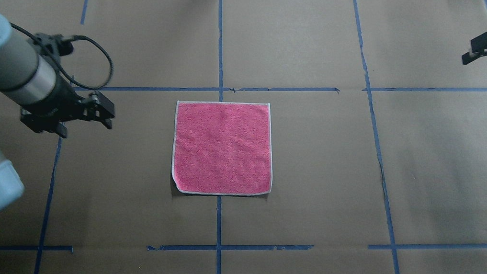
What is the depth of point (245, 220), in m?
0.779
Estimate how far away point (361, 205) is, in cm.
79.1
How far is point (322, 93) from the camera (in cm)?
89.8
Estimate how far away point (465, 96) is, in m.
0.893
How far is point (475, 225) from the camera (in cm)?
78.4
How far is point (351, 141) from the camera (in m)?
0.851
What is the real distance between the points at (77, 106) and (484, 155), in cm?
94.3
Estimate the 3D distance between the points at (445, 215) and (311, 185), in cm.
31.7
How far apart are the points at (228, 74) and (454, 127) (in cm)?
60.0
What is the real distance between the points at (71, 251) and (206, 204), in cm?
31.8
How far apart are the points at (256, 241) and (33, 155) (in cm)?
58.1
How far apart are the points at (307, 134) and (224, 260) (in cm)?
36.6
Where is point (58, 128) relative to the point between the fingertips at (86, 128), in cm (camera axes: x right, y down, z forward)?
-4.4, 0.0, -2.4
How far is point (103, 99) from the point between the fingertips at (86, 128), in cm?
10.7
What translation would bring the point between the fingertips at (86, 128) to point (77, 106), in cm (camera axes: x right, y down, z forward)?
2.6, -3.8, -9.9
